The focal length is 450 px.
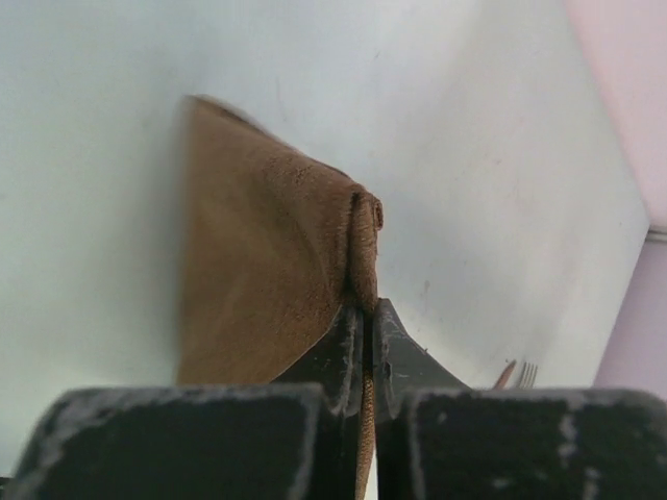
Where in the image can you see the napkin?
(267, 261)

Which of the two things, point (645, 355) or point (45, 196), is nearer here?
point (45, 196)

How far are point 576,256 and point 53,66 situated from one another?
0.74 m

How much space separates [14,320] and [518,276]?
572 mm

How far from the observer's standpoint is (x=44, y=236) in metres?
0.28

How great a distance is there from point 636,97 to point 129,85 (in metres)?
0.71

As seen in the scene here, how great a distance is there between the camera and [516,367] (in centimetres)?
66.5

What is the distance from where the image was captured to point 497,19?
0.50 m

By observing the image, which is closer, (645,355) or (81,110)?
(81,110)

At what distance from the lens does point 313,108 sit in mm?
378

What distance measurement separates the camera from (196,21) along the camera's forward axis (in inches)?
12.31

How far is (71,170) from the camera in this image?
0.940 feet

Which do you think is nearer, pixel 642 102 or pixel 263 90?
pixel 263 90

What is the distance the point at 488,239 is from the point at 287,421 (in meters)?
0.57

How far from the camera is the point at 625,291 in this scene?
90.8 centimetres

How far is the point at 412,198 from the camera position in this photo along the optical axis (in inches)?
18.36

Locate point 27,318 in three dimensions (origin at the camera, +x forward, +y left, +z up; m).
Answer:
(0.287, 0.183, -0.041)

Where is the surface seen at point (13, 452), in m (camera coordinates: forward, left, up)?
(0.295, 0.197, -0.126)
